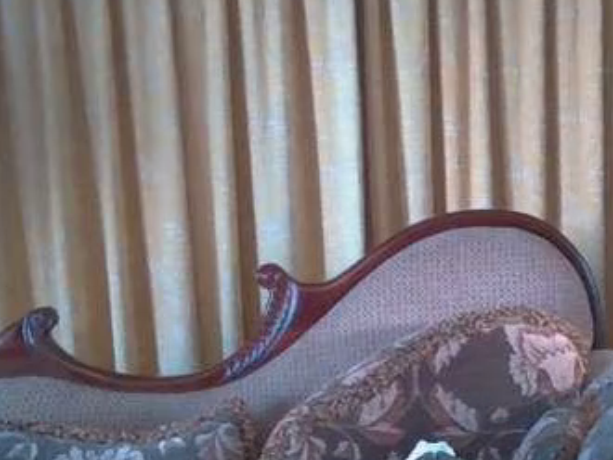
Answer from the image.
camera depth of the spot at x=411, y=28 (metres): 2.3
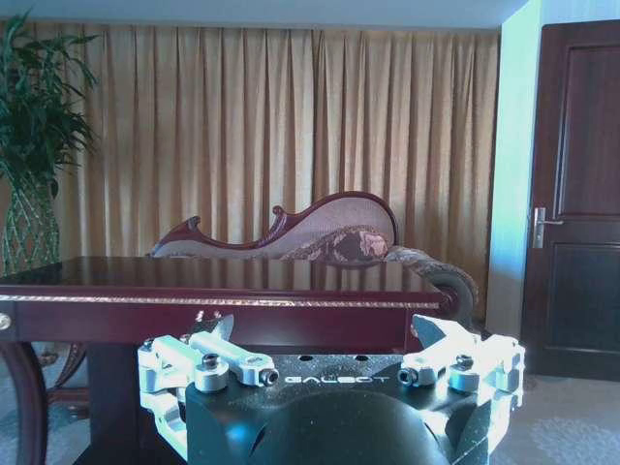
camera depth of the spot at x=543, y=30 (metres): 2.1
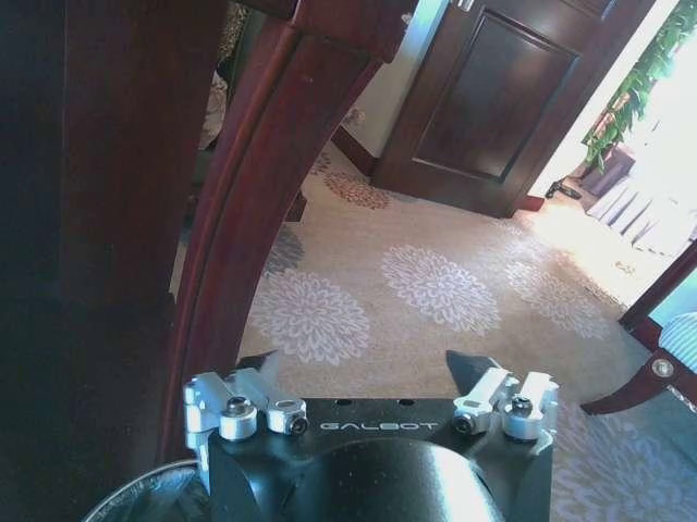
camera depth of the spot at x=161, y=193 (metres): 0.7
